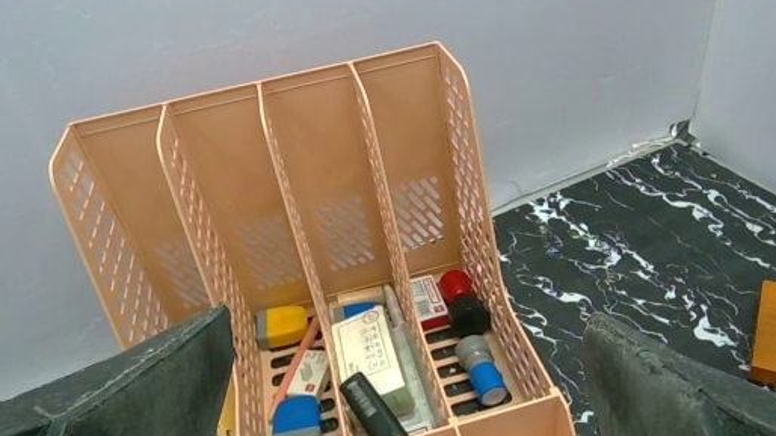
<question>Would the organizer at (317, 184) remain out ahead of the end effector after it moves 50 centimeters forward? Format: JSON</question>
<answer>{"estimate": false}</answer>
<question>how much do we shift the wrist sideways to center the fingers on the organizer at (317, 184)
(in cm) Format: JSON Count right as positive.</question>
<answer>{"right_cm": -9.2}</answer>
